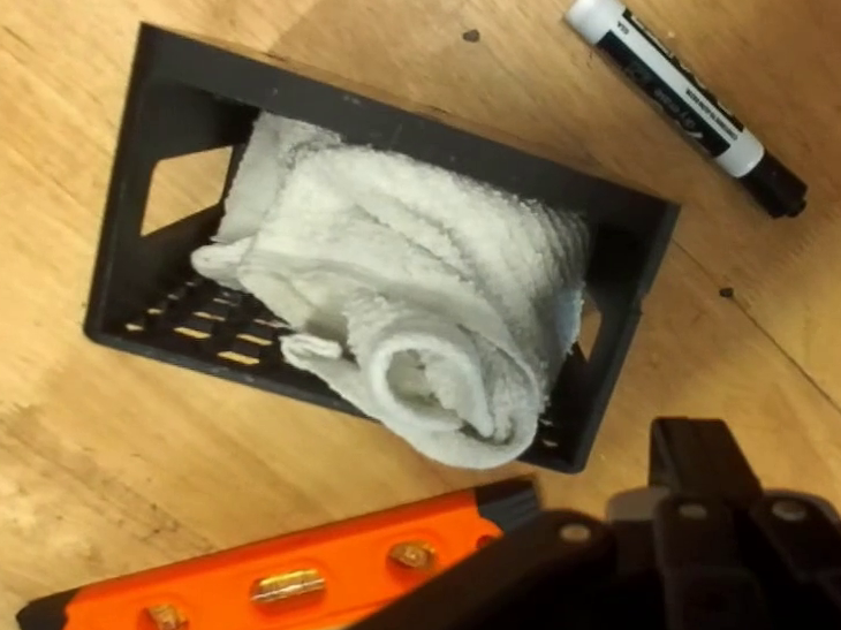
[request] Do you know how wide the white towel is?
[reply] approx. 2.4 inches
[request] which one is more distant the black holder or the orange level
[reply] the orange level
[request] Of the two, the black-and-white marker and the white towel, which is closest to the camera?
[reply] the white towel
